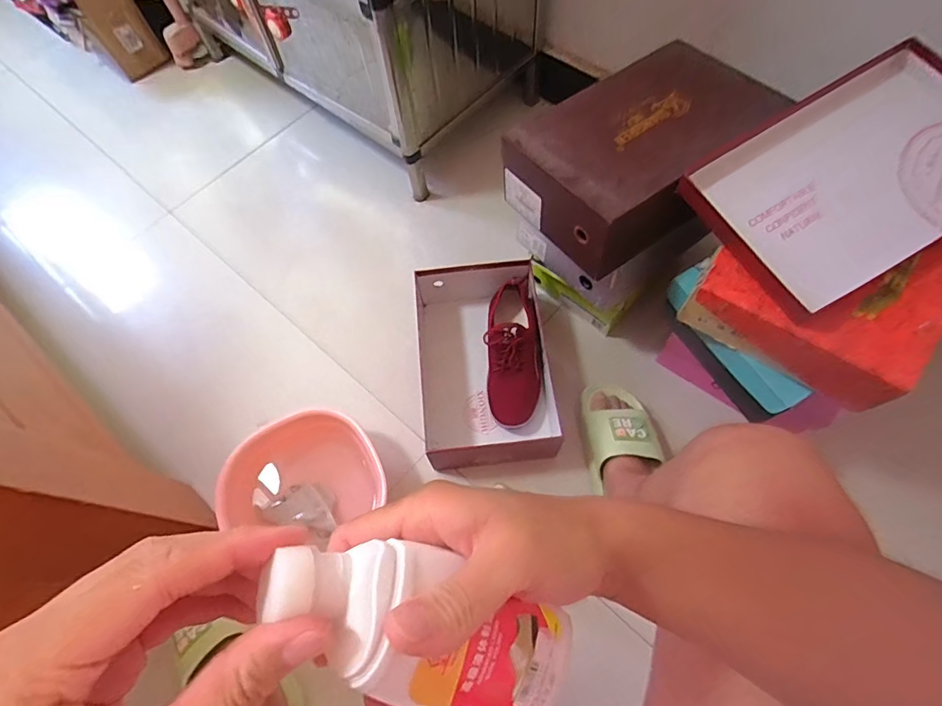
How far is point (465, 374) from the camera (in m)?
0.78
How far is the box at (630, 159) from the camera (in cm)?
67.7
